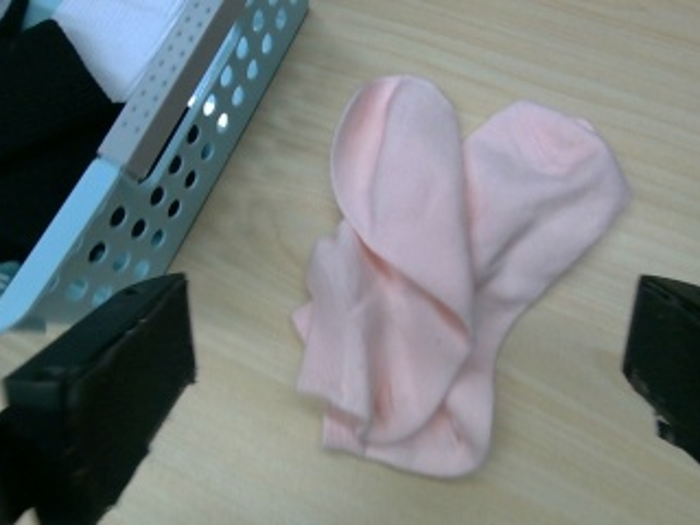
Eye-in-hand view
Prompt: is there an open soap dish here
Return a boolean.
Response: false

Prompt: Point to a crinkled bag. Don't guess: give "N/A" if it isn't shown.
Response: N/A

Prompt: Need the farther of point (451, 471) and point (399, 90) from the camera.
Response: Point (399, 90) is the farther one.

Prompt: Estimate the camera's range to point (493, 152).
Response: Depth: 8.7 inches.

